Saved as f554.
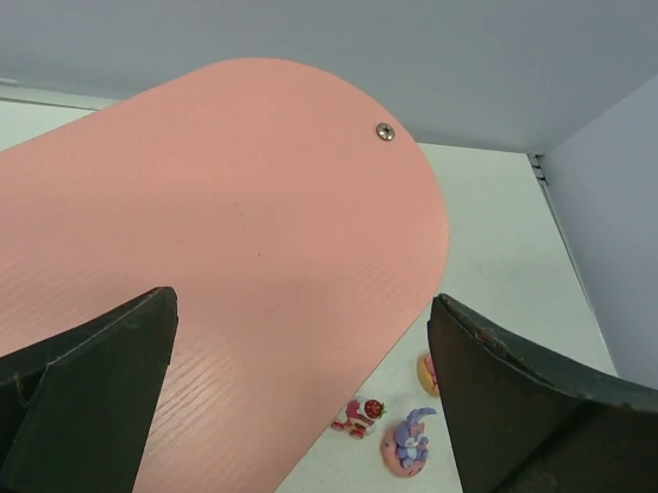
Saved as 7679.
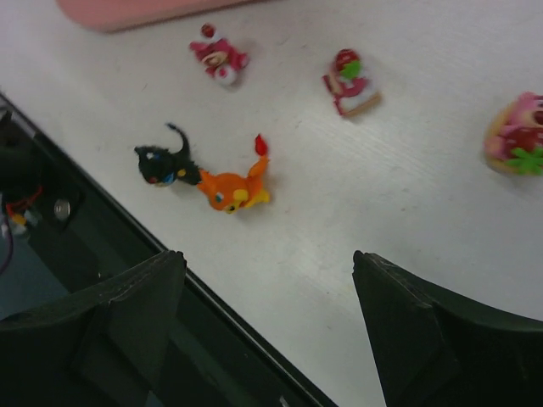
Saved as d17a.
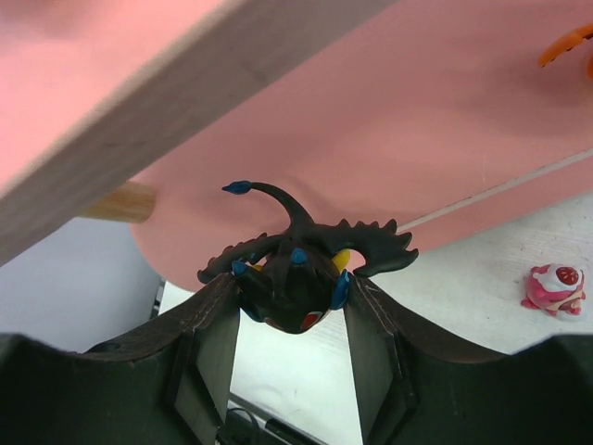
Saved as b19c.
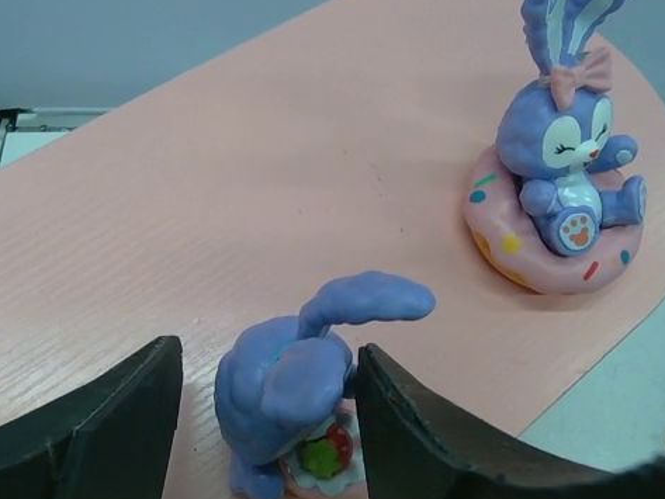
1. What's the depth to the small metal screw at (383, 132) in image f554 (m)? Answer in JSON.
{"estimate_m": 0.290}
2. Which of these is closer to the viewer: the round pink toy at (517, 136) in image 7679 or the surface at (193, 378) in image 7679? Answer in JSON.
{"estimate": "round pink toy at (517, 136) in image 7679"}
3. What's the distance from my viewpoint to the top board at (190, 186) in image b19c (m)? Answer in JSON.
{"estimate_m": 0.197}
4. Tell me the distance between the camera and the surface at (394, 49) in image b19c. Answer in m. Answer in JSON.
{"estimate_m": 0.239}
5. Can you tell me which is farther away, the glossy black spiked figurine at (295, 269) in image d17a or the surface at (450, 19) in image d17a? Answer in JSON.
{"estimate": "surface at (450, 19) in image d17a"}
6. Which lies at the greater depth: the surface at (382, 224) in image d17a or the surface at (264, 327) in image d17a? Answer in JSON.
{"estimate": "surface at (264, 327) in image d17a"}
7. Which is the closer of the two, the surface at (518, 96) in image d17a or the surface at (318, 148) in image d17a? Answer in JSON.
{"estimate": "surface at (518, 96) in image d17a"}
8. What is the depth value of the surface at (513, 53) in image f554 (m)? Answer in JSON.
{"estimate_m": 0.697}
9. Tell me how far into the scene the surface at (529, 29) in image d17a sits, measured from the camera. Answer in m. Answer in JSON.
{"estimate_m": 0.162}
